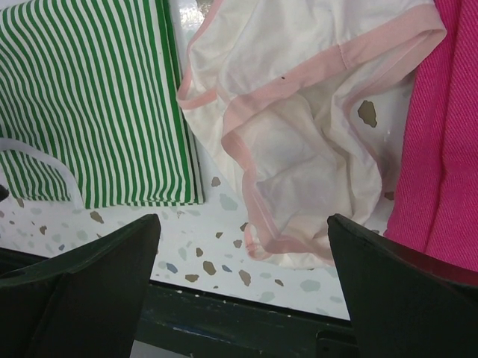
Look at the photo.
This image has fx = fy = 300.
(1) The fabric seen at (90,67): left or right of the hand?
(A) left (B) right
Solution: A
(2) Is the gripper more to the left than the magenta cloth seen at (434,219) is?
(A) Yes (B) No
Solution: A
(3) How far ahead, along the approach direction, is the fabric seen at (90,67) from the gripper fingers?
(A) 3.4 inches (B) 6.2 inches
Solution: B
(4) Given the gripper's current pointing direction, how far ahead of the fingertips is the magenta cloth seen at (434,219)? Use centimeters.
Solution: 1.6 centimeters.
